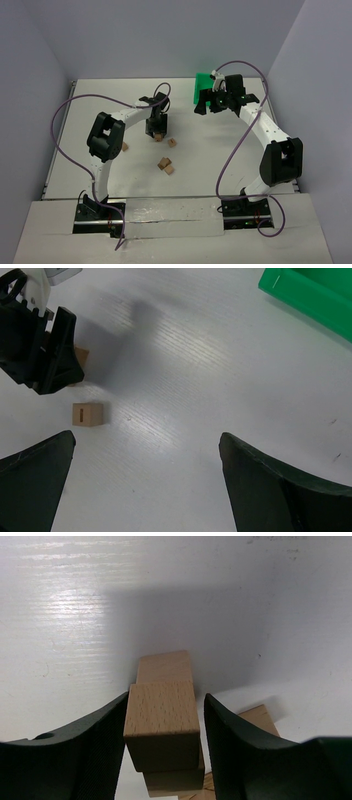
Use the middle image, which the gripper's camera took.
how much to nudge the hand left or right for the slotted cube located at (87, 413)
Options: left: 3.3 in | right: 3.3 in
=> left: 3.3 in
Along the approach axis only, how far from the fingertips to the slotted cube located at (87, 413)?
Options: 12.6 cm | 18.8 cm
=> 12.6 cm
